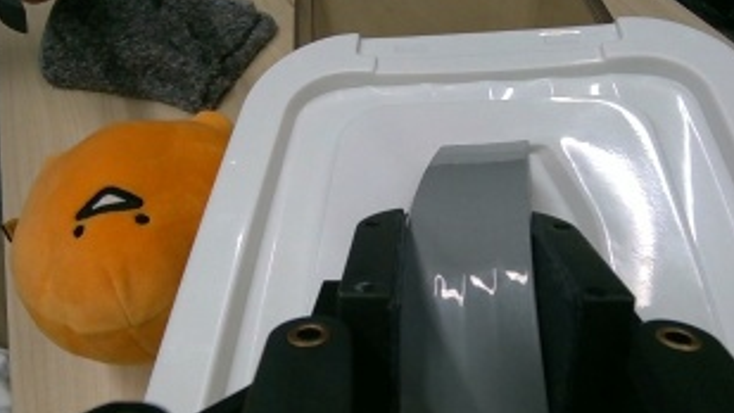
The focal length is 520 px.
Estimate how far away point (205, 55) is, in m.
0.422
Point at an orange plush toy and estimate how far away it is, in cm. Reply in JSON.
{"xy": [119, 193], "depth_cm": 23.5}
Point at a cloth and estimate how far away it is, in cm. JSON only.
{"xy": [172, 53], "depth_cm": 40.8}
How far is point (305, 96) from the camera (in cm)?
18.3
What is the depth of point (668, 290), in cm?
12.6
